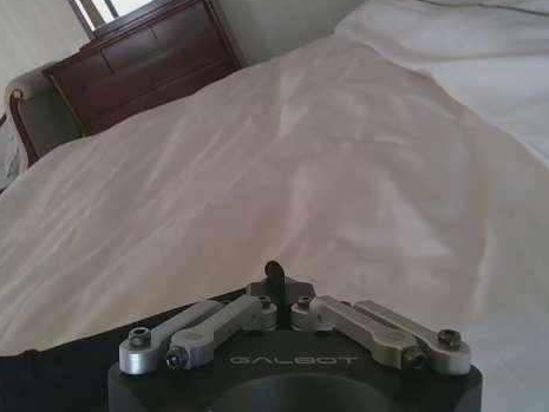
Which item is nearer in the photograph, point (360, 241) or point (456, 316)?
point (456, 316)

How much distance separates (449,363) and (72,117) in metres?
3.324

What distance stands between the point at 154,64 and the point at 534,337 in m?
2.722

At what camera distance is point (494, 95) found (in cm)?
52.3

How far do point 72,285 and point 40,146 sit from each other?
2463mm

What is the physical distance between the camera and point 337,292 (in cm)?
41.4

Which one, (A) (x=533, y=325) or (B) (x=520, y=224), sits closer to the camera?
(A) (x=533, y=325)

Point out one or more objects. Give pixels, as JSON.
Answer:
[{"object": "black shirt", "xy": [38, 394]}]

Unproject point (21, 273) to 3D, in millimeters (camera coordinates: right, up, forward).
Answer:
(-392, -105, 705)

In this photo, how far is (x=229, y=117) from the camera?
3.183 feet

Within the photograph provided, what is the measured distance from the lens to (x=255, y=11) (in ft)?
9.877

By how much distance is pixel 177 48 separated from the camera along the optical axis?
8.738 feet

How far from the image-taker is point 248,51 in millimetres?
3128

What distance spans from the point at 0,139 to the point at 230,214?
325.8 cm

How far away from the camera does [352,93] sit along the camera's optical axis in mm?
760

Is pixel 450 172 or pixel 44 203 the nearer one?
pixel 450 172

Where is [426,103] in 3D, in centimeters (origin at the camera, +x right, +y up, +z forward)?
(21.7, 14.7, 66.3)

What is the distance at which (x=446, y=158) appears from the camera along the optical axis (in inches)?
20.63
